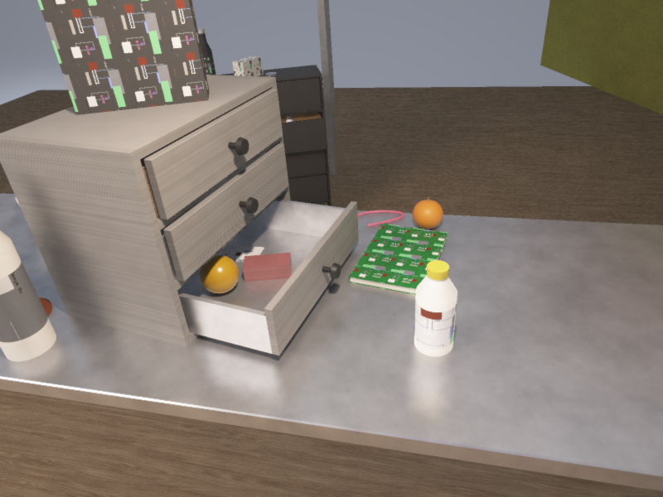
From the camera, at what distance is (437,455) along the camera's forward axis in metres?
0.626

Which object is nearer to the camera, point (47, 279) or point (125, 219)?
point (125, 219)

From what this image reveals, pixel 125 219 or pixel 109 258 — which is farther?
pixel 109 258

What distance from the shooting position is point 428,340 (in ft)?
2.375

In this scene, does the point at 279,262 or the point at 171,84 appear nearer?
the point at 171,84

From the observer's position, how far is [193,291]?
2.908 ft

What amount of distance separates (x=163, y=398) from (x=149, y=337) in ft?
0.471

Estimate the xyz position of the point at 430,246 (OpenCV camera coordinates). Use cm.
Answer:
(19.2, -0.4, 96.8)

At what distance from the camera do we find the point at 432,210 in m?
1.014

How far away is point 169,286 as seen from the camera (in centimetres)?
72.3

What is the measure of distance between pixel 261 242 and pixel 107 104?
0.380 metres

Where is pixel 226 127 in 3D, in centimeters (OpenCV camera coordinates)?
(-16.2, -18.7, 77.3)

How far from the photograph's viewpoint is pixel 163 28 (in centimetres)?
73.8

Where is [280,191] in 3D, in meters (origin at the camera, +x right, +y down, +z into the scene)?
(-0.099, -0.110, 0.968)

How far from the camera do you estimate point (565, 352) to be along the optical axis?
0.726m

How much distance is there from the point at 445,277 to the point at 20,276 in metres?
0.622

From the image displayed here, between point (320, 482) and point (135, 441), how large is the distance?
0.632 meters

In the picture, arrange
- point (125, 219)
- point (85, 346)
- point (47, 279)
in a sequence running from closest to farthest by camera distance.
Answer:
point (125, 219), point (85, 346), point (47, 279)

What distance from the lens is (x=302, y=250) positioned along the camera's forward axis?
38.59 inches

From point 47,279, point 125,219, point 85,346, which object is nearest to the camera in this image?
point 125,219

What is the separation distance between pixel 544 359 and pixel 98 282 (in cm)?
68.7

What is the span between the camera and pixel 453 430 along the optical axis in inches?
24.66

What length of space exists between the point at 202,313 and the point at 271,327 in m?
0.122
